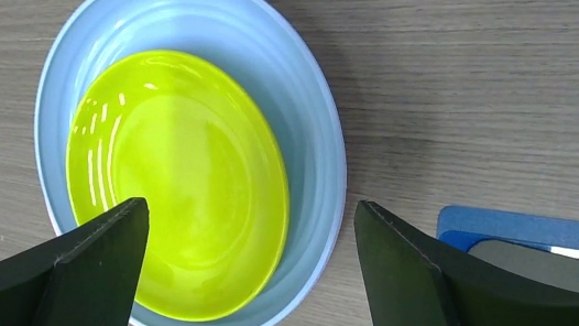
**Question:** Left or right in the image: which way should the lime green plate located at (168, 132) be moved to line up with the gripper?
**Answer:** right

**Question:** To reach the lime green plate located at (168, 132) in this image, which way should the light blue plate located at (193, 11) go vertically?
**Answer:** down

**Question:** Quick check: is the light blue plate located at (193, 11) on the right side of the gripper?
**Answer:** no

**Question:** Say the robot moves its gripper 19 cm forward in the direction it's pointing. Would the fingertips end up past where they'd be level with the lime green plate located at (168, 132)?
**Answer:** yes

